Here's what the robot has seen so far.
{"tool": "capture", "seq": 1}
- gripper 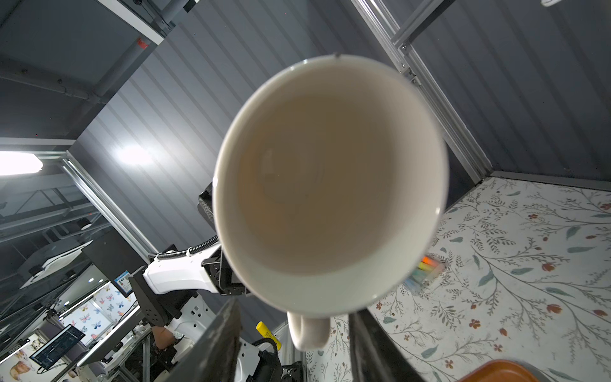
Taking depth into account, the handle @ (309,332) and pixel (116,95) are 0.891 m apart.
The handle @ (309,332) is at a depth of 0.089 m.
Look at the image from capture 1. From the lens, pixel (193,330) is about 0.432 m away.
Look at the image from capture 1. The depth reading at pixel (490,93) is 0.510 m.
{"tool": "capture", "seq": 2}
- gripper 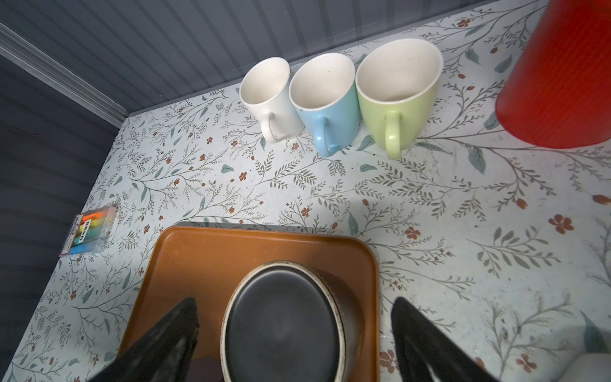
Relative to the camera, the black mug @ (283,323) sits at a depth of 0.162 m.
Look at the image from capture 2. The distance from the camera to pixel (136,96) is 0.659 m.
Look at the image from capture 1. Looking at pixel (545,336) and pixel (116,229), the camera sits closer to pixel (545,336).
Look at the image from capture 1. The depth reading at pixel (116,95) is 0.685 m.
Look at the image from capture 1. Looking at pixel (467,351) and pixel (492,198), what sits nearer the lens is pixel (467,351).
